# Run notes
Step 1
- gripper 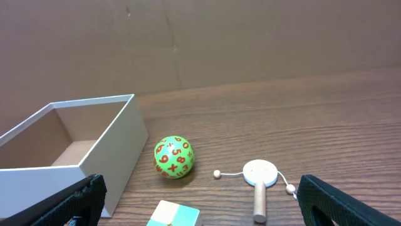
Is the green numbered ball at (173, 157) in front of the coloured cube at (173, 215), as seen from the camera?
Nope.
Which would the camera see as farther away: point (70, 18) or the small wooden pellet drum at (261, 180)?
Point (70, 18).
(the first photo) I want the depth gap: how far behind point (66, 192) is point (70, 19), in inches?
18.3 in.
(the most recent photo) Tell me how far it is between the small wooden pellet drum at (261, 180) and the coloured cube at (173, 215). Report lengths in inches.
5.3 in.
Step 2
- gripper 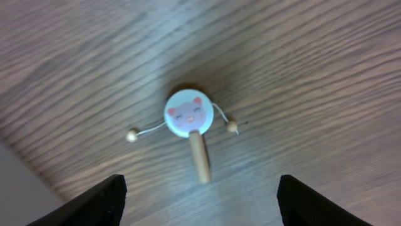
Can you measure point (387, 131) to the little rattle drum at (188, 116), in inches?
9.1 in.
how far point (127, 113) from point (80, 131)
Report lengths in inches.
2.2 in.
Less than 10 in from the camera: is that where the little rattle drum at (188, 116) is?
Yep.
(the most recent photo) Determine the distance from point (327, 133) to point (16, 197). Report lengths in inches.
13.2 in.
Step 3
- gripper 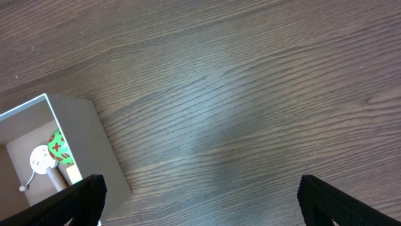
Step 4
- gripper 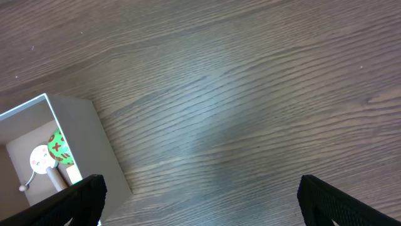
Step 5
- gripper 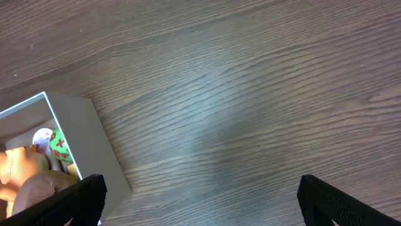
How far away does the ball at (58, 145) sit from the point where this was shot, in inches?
11.7 in.
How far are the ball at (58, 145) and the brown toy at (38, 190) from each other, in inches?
2.6 in.
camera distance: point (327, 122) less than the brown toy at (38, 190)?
Nope.
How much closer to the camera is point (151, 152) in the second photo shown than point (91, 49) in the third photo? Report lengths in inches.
5.6 in.
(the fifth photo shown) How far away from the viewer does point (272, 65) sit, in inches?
13.6 in.
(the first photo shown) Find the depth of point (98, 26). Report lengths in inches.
21.5 in.
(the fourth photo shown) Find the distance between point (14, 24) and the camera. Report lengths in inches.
15.2 in.
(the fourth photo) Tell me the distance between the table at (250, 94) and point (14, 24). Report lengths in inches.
18.2 in.
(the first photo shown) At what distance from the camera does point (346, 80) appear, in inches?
21.1 in.
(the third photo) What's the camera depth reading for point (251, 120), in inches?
13.6 in.
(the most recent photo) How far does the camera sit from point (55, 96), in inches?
11.0 in.
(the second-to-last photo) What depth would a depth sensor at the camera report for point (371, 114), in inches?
13.1 in.
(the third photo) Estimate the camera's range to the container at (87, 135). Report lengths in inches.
12.2 in.
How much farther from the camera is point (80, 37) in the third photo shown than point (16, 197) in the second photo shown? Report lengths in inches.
6.9 in.
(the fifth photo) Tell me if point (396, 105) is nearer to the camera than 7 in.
Nope.
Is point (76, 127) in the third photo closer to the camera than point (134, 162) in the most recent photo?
Yep.
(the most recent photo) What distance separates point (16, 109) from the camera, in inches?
10.8 in.
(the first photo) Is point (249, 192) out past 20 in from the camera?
Nope.
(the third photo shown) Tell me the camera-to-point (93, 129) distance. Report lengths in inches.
13.0 in.
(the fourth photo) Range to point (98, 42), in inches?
14.6 in.
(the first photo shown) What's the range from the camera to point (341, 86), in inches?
20.1 in.
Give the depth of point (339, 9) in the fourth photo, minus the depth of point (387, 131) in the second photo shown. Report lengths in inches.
4.2 in.
